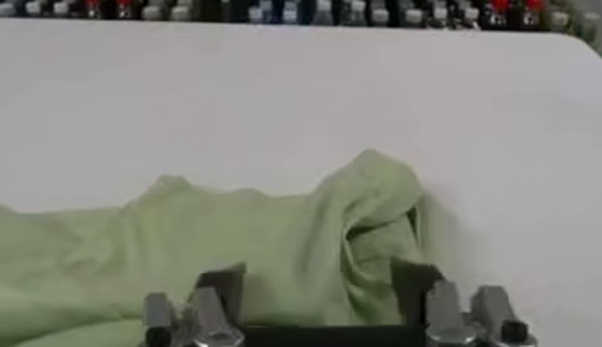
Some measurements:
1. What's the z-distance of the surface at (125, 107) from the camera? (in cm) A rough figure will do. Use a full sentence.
Along the camera's viewing axis, the surface at (125, 107) is 43 centimetres out.
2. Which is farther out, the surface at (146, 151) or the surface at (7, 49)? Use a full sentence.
Of the two, the surface at (146, 151) and the surface at (7, 49), the farther is the surface at (7, 49).
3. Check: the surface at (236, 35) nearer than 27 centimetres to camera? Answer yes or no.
no
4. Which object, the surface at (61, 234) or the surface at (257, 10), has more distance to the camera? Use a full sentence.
Between the surface at (61, 234) and the surface at (257, 10), the greater distance from the camera belongs to the surface at (257, 10).
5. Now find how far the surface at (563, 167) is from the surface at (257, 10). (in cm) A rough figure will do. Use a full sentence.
The surface at (563, 167) lies at a distance from the surface at (257, 10) of about 106 centimetres.
